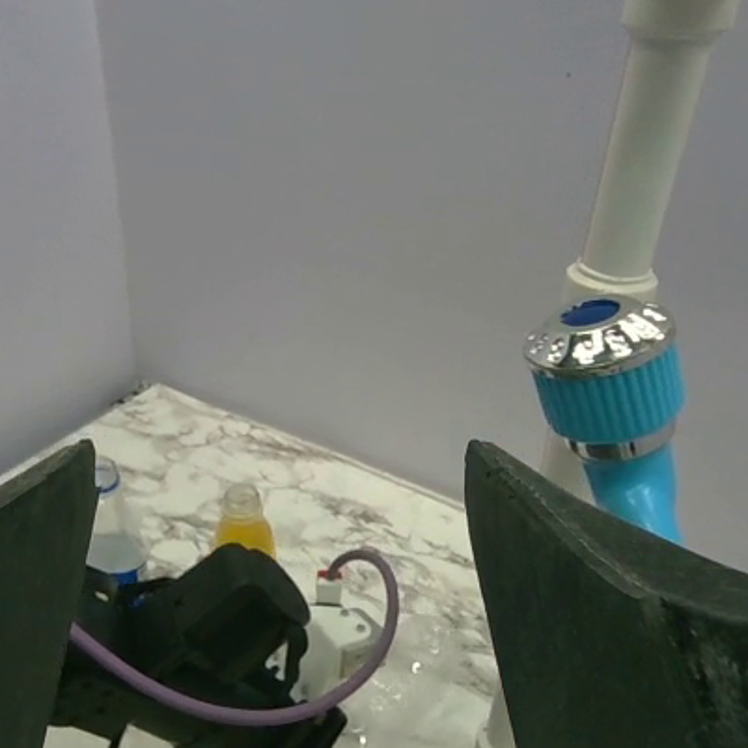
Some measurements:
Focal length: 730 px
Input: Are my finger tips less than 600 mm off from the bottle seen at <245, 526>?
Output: Yes.
